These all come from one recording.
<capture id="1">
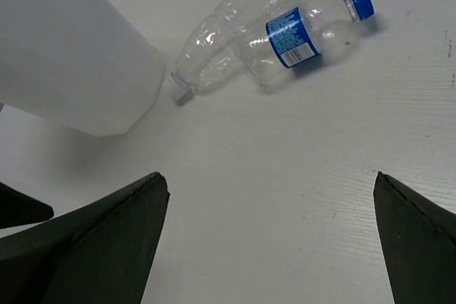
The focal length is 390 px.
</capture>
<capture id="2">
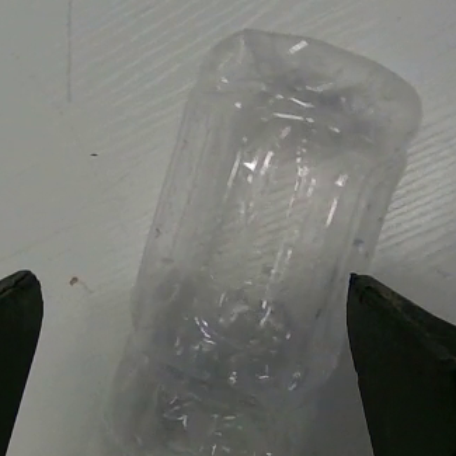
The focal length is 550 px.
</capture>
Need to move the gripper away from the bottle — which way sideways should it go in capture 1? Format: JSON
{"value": "left"}
